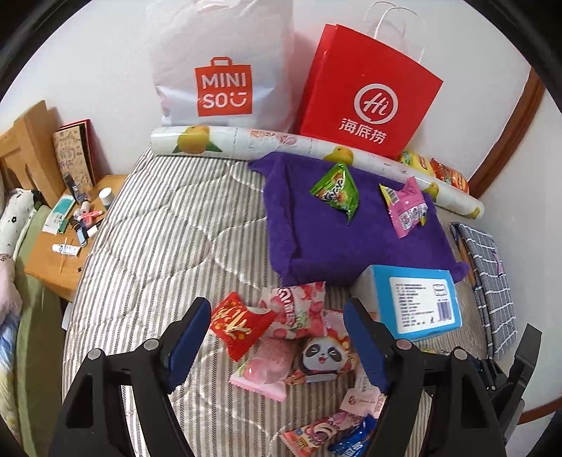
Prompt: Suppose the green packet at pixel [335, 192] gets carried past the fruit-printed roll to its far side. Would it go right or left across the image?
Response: left

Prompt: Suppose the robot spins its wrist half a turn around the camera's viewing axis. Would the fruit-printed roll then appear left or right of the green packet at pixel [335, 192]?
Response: right

